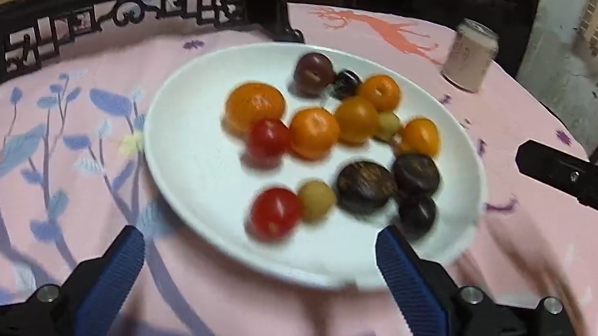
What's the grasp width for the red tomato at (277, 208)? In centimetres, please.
Around 2.6 cm, I'd say.
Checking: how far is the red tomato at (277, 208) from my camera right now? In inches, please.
I'd estimate 6.5 in.
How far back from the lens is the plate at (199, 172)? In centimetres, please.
20.9 cm from the camera.
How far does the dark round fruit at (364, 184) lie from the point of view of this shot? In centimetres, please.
Maybe 19.1 cm.
